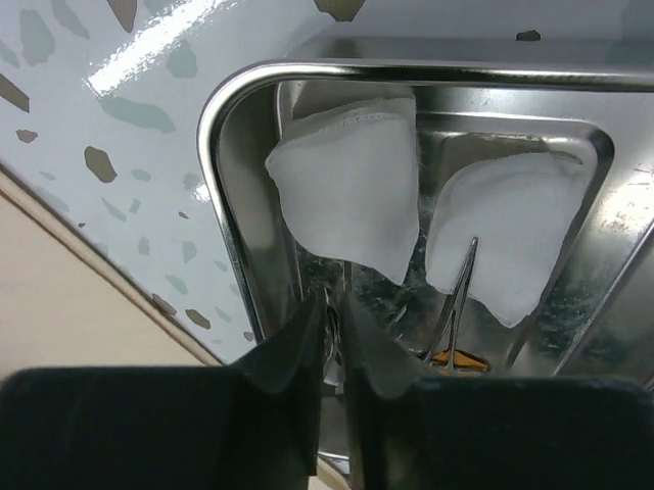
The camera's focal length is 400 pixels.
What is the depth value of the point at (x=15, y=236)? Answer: Roughly 8.7 inches
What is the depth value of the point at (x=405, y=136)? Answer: Roughly 5.1 inches
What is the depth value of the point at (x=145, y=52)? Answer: Roughly 5.5 inches
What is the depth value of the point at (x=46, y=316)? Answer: Roughly 11.0 inches
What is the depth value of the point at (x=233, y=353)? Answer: Roughly 3.4 inches
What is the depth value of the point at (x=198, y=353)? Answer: Roughly 10.9 inches
